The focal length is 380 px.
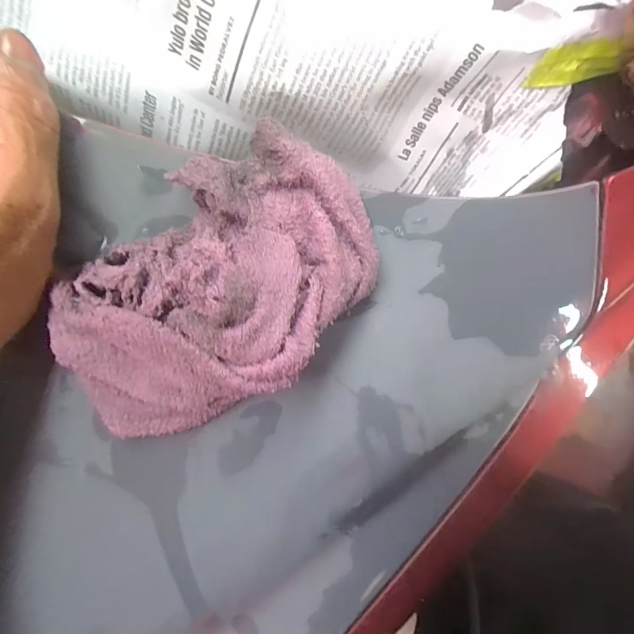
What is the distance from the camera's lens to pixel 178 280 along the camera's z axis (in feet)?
0.427

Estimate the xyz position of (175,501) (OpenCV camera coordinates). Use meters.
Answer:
(-0.068, 0.089, 0.182)

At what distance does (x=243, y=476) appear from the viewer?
184 mm

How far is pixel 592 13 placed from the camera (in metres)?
0.165

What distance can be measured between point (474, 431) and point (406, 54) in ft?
0.665

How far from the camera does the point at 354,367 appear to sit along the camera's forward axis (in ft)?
0.588

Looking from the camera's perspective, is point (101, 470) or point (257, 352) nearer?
point (257, 352)

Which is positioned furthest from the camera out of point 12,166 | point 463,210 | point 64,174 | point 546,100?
point 546,100

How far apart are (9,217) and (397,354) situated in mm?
161

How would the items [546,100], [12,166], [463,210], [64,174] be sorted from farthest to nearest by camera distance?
[546,100], [463,210], [64,174], [12,166]

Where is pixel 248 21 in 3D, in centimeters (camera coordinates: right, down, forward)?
(-2.9, -12.7, 16.2)

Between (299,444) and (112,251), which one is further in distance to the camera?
(299,444)

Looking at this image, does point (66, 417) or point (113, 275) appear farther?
point (66, 417)

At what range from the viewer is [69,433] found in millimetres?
169

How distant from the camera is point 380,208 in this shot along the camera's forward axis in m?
0.166

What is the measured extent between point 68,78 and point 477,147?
21.4 cm

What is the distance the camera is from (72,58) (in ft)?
0.598

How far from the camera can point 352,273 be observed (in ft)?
0.483

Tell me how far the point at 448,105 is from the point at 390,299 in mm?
104

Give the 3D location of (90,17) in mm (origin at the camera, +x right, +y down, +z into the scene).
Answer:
(-104, -137, 173)

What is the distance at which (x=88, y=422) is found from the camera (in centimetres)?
16.8

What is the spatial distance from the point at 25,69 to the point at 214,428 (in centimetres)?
15.8

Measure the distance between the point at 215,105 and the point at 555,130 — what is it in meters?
0.176
